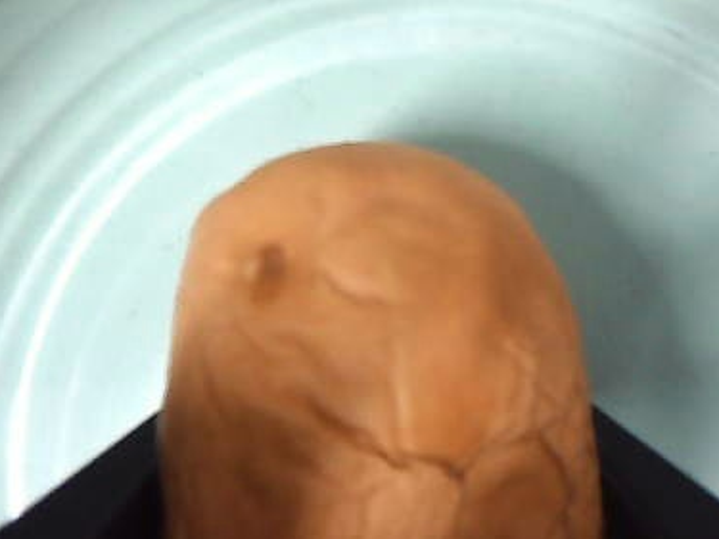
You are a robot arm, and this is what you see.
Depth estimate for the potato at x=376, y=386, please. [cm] 8.3
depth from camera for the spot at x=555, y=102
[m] 0.126
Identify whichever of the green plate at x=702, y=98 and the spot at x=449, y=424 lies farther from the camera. green plate at x=702, y=98
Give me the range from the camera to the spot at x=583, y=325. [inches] 5.1
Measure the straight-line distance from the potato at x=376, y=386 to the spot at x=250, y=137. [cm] 6.6
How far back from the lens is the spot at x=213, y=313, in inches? 3.6
